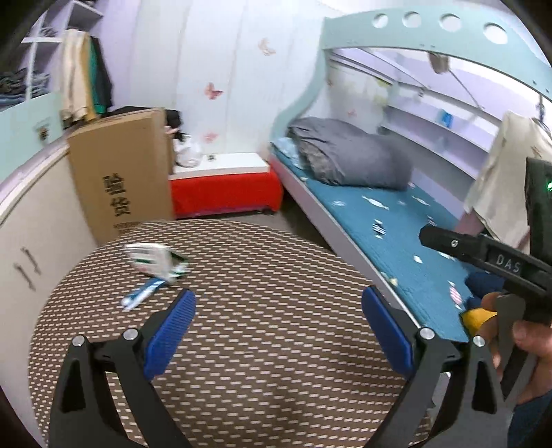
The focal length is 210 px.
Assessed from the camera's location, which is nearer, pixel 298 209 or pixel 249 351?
pixel 249 351

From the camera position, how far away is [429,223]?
1120 mm

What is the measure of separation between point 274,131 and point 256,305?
157.7 centimetres

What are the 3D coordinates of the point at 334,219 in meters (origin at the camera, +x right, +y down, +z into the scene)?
(0.275, -0.051, 1.011)

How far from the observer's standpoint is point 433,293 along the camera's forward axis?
0.65 metres

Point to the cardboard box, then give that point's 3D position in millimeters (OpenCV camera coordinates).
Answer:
(121, 179), at (-688, -221, 728)

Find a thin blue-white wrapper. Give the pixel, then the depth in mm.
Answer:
[141, 296], 225 mm

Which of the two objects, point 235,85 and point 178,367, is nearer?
point 178,367

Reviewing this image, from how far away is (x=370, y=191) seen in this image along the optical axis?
1311mm

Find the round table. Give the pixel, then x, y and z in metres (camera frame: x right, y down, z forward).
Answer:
(276, 345), at (-0.001, 0.133, 0.219)

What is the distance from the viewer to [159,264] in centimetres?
23.6

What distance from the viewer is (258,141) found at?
1593 millimetres

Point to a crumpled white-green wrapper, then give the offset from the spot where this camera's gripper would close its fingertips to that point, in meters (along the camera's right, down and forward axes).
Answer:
[157,258], offset (-0.150, 0.002, 0.103)

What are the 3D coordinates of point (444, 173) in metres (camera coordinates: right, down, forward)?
(1.407, -0.479, 1.334)

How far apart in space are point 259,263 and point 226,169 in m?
1.16

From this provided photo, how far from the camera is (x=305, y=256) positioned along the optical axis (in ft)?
1.12

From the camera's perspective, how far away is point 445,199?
54.24 inches

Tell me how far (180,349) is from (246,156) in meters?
1.54

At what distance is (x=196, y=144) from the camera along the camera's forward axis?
129.3 centimetres

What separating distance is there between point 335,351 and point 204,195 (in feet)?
4.25

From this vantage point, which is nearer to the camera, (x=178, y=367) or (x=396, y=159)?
(x=178, y=367)
